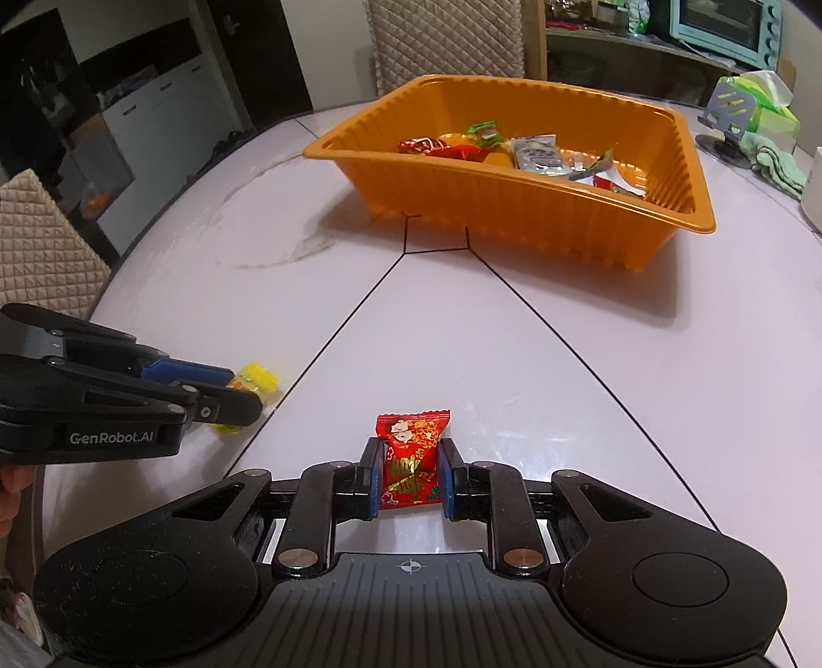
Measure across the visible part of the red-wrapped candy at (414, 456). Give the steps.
Actual span ≈ 3.6 cm
Endpoints: (412, 414), (418, 504)
Apparent span = √((418 - 412)² + (504 - 414)²) = 90 px
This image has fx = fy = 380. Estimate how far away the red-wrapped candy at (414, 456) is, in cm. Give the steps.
Distance from the camera = focal length × actual span / apparent span = 380 × 3.6 / 90 = 15.2 cm
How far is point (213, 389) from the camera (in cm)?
16.6
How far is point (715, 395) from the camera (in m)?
0.17
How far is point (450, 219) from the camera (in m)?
0.27
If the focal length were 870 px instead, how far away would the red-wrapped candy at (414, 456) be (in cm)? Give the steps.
Distance from the camera = focal length × actual span / apparent span = 870 × 3.6 / 90 = 34.8 cm
